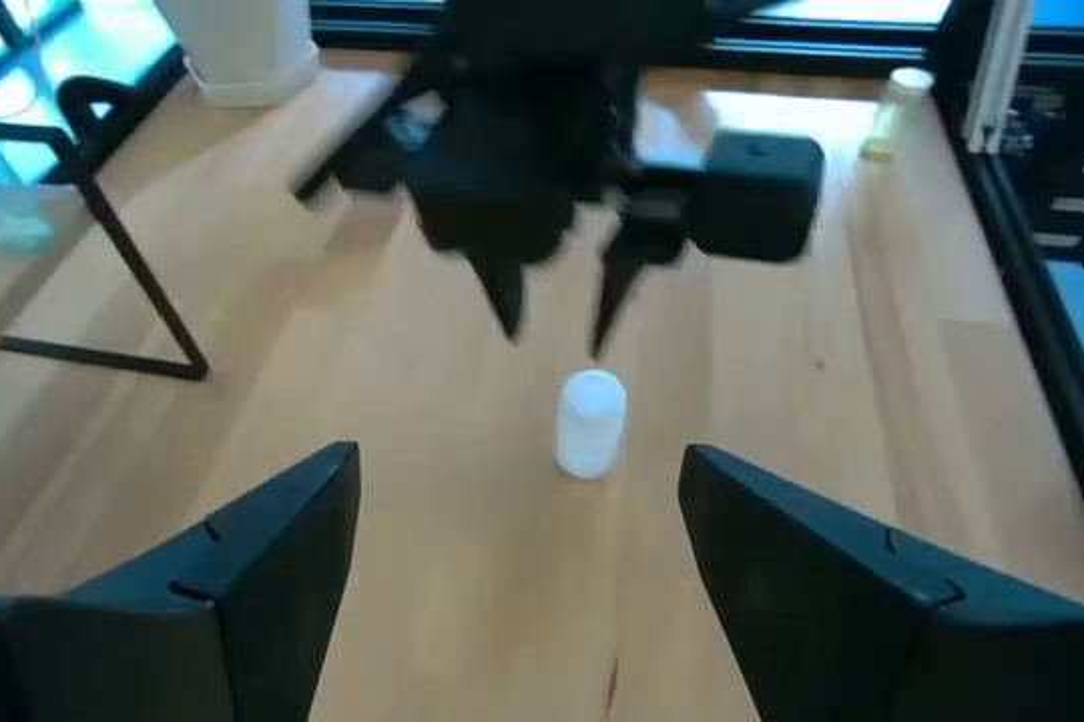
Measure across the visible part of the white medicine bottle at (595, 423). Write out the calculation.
Actual size ≈ 3.6 cm
Edges: (554, 421), (624, 426)
Size in pixels = √((624 - 554)² + (426 - 421)²) = 70 px
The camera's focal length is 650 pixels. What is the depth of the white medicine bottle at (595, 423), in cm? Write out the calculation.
Distance from the camera = focal length · actual size / size in pixels = 650 · 3.6 / 70 = 33.4 cm
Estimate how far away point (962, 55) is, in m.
0.55
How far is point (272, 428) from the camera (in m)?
0.40
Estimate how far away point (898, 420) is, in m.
0.38
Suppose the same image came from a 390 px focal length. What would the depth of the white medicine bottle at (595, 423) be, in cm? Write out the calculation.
Distance from the camera = focal length · actual size / size in pixels = 390 · 3.6 / 70 = 20.1 cm
